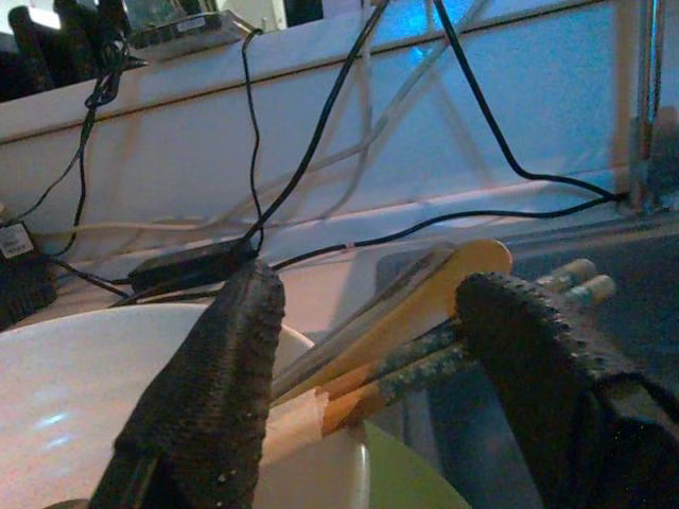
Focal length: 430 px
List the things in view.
Two black gripper fingers, wooden utensils, a white bowl, something green beneath it, black and pale cables, black power adapters and a pale wall.
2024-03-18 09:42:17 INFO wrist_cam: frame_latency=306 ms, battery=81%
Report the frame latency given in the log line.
The frame latency is 306 ms.
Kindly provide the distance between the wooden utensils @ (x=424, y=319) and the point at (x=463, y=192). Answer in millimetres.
About 373 millimetres.
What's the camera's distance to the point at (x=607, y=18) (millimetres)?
About 381 millimetres.
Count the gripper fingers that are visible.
There are two gripper fingers.
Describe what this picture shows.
Two dark, textured gripper fingers reach toward a bundle of wooden utensils resting by a large white bowl, with black cables running along a pale wall behind.
